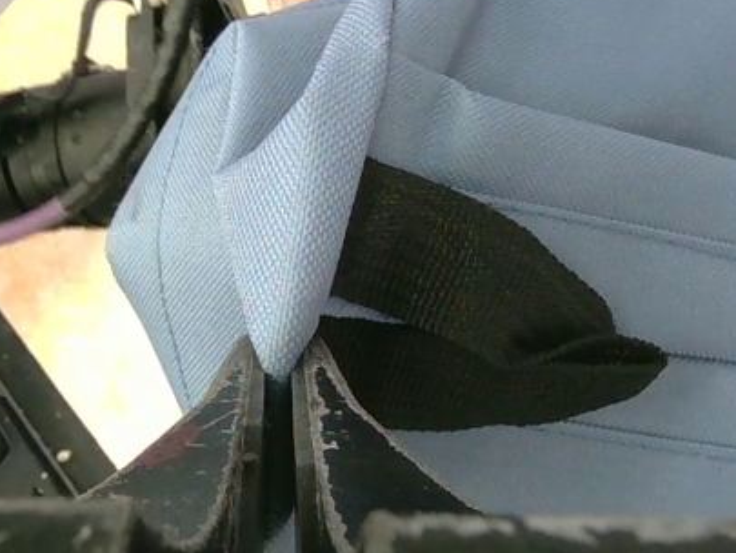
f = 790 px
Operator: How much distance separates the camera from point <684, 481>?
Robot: The camera is 196mm from point <684, 481>.
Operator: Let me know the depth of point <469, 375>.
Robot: It's about 160mm away.
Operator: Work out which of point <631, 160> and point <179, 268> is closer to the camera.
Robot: Point <179, 268>, it seems.
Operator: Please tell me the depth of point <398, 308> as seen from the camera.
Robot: I'd say 150mm.
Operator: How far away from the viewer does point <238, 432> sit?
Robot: It's 96mm away.
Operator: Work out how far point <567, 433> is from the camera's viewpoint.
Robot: About 184mm from the camera.
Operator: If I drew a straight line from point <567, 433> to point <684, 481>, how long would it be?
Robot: It comes to 35mm.
